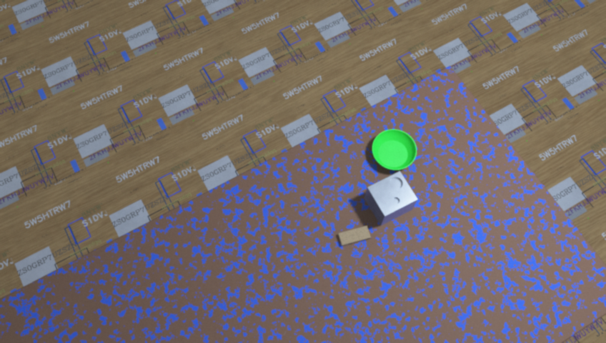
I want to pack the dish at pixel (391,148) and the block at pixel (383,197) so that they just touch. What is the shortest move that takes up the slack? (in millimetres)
15 mm

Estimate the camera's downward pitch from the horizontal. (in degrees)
68°

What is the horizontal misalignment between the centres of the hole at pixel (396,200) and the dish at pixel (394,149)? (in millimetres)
110 mm

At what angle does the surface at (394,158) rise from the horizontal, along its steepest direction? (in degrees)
0°

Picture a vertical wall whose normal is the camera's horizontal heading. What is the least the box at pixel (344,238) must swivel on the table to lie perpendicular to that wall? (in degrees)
75°

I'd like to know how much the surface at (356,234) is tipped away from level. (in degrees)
0°

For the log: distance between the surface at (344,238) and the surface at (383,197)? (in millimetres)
98 mm

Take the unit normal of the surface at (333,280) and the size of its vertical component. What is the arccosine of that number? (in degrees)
0°

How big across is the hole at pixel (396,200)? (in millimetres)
12 mm

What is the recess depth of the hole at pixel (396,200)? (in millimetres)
4 mm

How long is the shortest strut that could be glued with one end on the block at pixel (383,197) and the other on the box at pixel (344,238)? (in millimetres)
23 mm

